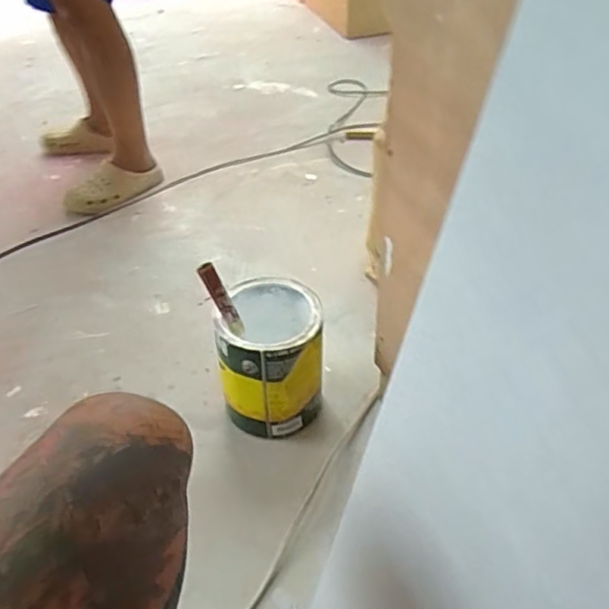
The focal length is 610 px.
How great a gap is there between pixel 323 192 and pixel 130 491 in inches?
50.77

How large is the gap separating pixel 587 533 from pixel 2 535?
0.461 m

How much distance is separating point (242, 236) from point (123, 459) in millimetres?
1049

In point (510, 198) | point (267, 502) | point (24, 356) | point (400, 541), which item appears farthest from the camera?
point (24, 356)

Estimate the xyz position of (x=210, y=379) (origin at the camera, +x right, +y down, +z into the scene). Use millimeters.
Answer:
(-172, 139, 1115)

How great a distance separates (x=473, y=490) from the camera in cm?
56.2

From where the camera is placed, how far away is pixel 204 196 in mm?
1620

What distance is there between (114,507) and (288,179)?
4.505ft

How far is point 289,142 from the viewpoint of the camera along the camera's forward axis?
187.3 centimetres

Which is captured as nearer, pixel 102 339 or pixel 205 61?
pixel 102 339

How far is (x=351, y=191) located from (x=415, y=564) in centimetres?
116.3

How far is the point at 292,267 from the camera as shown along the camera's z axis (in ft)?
4.429

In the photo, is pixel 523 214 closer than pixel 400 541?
Yes

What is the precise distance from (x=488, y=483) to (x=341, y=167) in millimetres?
1306

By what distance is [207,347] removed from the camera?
1.170m

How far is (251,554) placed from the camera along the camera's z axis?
0.834 m

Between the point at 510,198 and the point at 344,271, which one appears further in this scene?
the point at 344,271

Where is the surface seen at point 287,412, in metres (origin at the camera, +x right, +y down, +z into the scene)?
(-0.027, 0.170, 0.957)

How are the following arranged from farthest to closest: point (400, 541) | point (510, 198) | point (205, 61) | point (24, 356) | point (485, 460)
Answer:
point (205, 61), point (24, 356), point (400, 541), point (485, 460), point (510, 198)

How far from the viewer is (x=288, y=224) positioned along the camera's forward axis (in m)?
1.465

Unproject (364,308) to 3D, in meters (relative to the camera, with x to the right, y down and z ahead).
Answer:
(0.126, 0.009, 1.274)

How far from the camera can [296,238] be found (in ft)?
4.615

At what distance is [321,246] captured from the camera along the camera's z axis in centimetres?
141.2
